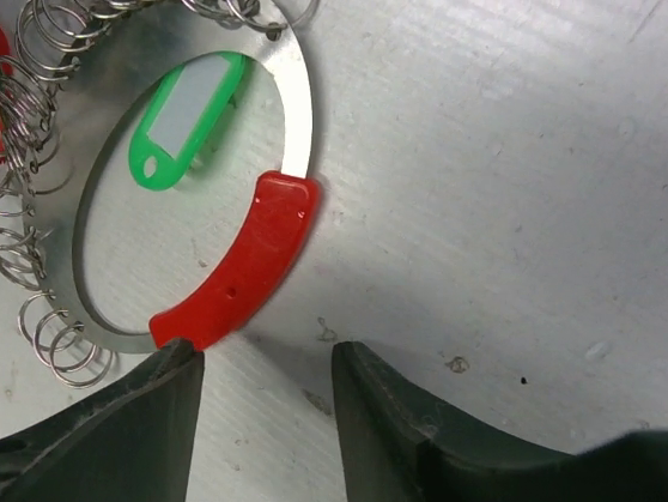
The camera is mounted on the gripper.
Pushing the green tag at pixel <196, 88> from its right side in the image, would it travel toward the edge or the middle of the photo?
the edge
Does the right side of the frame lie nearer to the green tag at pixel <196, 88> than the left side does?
no
